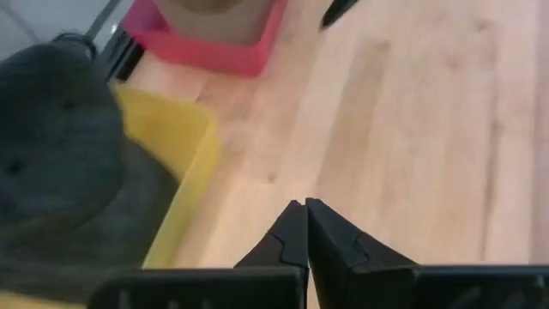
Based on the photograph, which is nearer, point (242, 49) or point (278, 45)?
point (242, 49)

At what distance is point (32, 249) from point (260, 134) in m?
0.252

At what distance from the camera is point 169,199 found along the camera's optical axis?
1.017 ft

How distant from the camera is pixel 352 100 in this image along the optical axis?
370 millimetres

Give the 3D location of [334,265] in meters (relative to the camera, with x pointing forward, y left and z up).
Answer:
(0.069, -0.015, -0.027)

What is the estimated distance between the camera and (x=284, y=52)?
0.405 metres

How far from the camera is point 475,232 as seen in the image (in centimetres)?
30.4

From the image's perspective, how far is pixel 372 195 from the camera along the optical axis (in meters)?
0.325

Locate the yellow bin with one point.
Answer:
(185, 163)

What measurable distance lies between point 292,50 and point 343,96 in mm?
106

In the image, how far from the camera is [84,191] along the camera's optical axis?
24.3 centimetres

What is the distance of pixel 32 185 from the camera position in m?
0.225

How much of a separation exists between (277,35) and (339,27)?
93 millimetres

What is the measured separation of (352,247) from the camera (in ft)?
0.218

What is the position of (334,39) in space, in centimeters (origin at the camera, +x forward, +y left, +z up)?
(40.8, -8.5, 17.5)

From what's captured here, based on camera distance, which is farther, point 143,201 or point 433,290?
point 143,201

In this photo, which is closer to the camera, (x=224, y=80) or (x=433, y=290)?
(x=433, y=290)

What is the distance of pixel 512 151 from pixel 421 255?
175 mm
